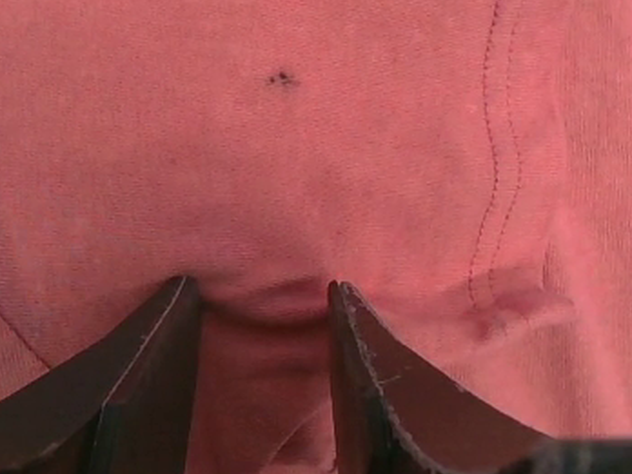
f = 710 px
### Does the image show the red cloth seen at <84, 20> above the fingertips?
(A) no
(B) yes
(B)

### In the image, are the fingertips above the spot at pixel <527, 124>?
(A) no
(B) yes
(A)

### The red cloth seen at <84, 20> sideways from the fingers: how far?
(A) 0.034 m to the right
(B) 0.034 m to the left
(B)

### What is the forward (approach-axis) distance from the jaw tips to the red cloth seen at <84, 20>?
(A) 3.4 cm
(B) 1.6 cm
(A)

